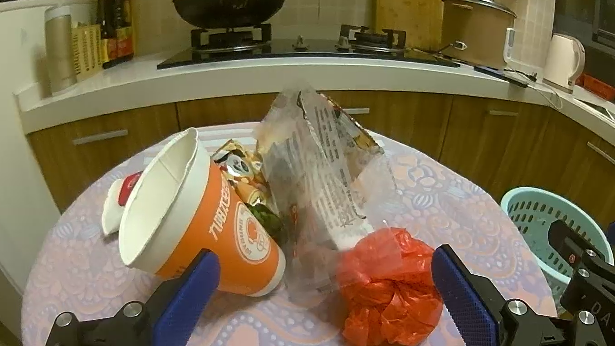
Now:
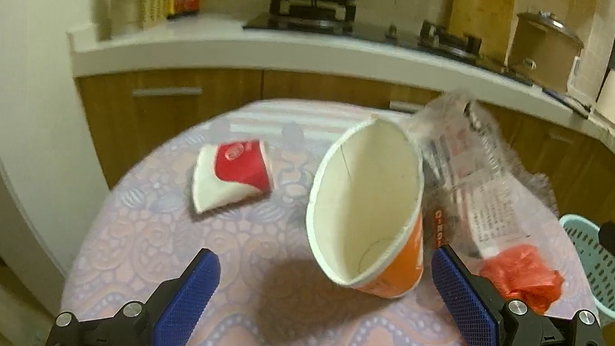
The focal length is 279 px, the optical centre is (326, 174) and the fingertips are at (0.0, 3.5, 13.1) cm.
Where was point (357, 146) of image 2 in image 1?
[177, 158]
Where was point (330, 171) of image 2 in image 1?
[154, 184]
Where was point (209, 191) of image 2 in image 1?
[112, 217]
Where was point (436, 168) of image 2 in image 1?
[290, 164]
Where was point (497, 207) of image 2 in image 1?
[335, 191]
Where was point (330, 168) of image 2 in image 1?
[153, 182]
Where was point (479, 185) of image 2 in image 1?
[316, 172]
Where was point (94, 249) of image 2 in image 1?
[36, 272]
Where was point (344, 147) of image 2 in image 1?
[165, 161]
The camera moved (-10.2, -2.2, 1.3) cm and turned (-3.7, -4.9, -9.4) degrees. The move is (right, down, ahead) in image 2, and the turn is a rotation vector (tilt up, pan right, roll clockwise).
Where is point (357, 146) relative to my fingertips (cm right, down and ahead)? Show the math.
In image 1: (177, 158)
Lens distortion: too large to triangulate
Depth by eye ~ 16.5 cm
Right of the camera = (x - centre x) * depth / focal length = (357 - 326) * 16.5 / 279 = 1.8 cm
Down from the camera = (y - centre y) * depth / focal length = (146 - 174) * 16.5 / 279 = -1.7 cm
From the fingertips = (right, down, depth) - fingertips = (1.8, -1.7, 16.5) - (0.0, 3.5, 13.1) = (1.8, -5.2, 3.4) cm
Between the fingers? no
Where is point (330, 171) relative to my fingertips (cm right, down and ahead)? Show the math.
In image 1: (154, 184)
Lens distortion: too large to triangulate
Depth by eye ~ 15.2 cm
Right of the camera = (x - centre x) * depth / focal length = (330 - 326) * 15.2 / 279 = 0.2 cm
Down from the camera = (y - centre y) * depth / focal length = (171 - 174) * 15.2 / 279 = -0.2 cm
From the fingertips = (right, down, depth) - fingertips = (0.2, -0.2, 15.2) - (0.0, 3.5, 13.1) = (0.2, -3.7, 2.1) cm
Between the fingers? no
